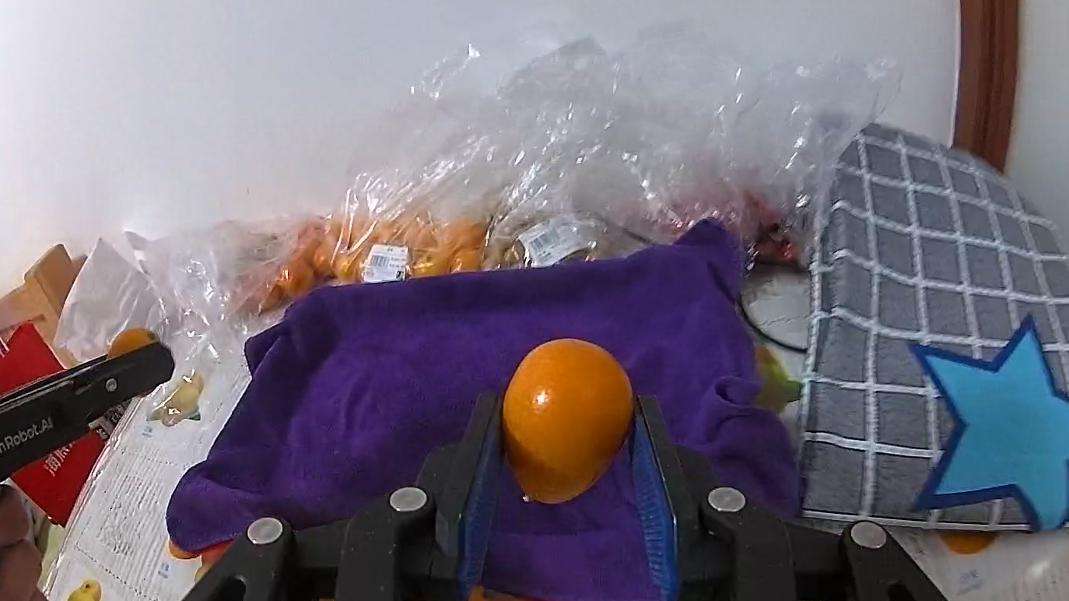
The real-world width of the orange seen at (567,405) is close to 0.029 meters.
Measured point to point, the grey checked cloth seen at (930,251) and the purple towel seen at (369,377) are 0.420 meters apart.
